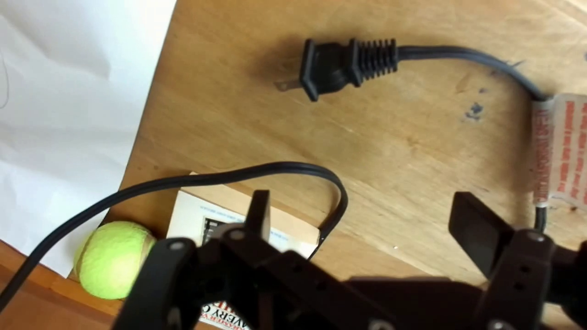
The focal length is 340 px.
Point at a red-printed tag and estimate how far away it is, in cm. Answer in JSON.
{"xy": [543, 151], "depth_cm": 17.1}
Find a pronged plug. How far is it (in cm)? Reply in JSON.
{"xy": [333, 68], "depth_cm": 15.2}
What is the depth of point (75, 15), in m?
0.181
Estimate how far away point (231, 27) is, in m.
0.173
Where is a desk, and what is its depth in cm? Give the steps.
Location: (389, 147)
Edges: (135, 142), (529, 142)
Apparent span = 529 - 135 = 394 px
Real span ~ 24.3 cm
Distance from the camera = focal length * real span / apparent span = 340 * 24.3 / 394 = 21.0 cm
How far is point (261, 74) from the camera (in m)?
0.185
